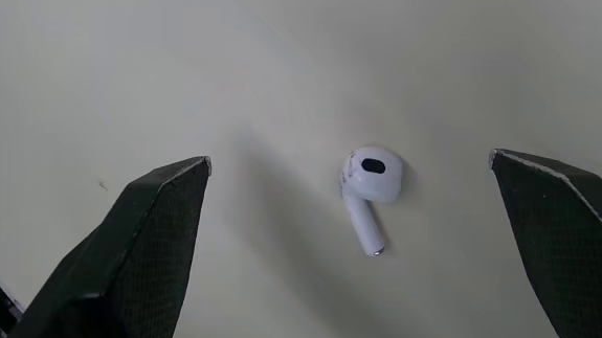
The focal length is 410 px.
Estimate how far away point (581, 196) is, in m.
0.068
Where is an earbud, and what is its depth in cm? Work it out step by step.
Location: (372, 174)
Endpoints: (357, 234), (379, 148)
Apparent span = √((379 − 357)² + (234 − 148)²) = 89 px
Real span ≈ 2.5 cm
Distance from the camera = focal length × real span ÷ apparent span = 410 × 2.5 ÷ 89 = 11.5 cm
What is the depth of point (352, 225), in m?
0.117
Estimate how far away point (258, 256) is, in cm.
12.1
